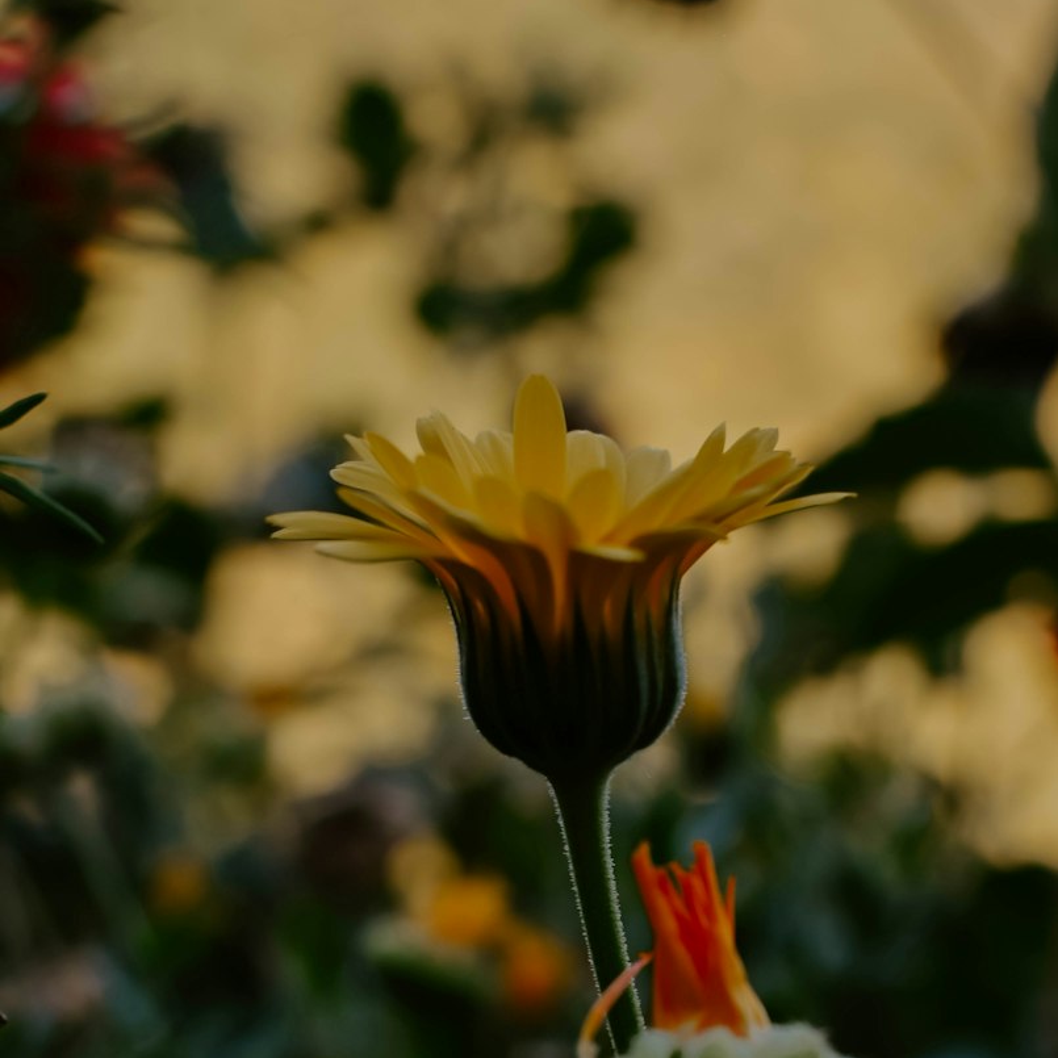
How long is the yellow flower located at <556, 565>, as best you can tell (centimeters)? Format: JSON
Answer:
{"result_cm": 4.7}
